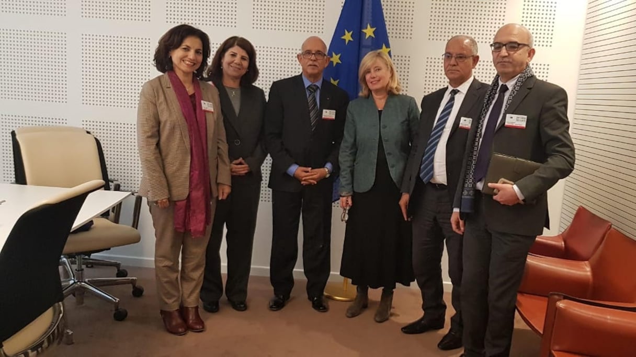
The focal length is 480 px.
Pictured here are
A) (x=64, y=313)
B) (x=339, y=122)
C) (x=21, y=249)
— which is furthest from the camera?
(x=339, y=122)

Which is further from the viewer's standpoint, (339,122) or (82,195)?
(339,122)

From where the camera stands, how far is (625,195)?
8.75 ft

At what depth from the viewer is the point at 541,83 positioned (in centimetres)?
220

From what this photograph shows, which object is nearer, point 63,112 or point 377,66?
point 377,66

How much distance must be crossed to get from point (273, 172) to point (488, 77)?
181cm

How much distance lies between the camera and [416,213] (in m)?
2.91

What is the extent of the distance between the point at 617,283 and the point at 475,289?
69cm

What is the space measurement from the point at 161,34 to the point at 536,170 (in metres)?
2.92

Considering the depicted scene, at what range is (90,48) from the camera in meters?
3.73

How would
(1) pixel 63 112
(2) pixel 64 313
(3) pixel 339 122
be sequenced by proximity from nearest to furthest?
1. (2) pixel 64 313
2. (3) pixel 339 122
3. (1) pixel 63 112

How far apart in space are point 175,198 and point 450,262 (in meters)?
1.63

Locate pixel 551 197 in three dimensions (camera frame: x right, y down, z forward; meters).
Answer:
(1.82, 0.15, 3.72)

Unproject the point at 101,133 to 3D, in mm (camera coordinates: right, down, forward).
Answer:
(-1747, -368, 3850)

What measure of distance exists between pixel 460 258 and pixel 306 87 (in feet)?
4.78

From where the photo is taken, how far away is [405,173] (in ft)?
9.61

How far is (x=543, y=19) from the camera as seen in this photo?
11.6 ft

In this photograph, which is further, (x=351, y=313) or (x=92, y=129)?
(x=92, y=129)

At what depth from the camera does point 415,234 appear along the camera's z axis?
2.94 meters

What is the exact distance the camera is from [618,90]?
288 cm

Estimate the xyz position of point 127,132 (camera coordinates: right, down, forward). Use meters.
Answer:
(-1.53, -0.37, 3.83)

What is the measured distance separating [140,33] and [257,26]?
906mm

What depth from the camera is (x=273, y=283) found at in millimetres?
3381
